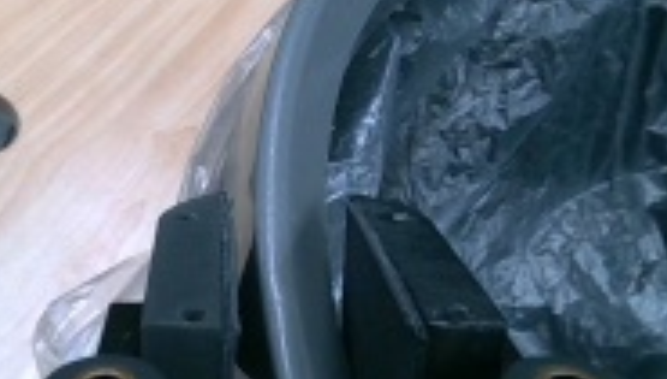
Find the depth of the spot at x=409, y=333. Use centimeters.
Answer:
I'd estimate 7.9 centimeters.
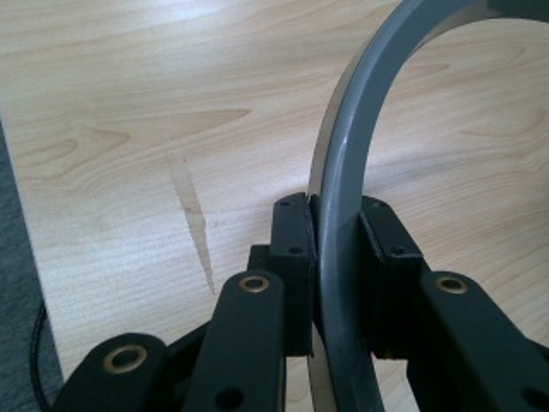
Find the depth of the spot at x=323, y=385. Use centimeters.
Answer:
I'd estimate 8.2 centimeters.
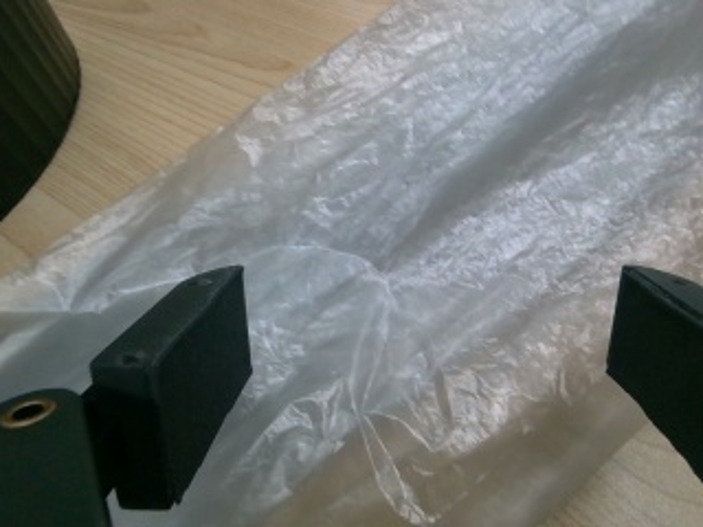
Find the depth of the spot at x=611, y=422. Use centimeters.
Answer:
I'd estimate 10.7 centimeters.
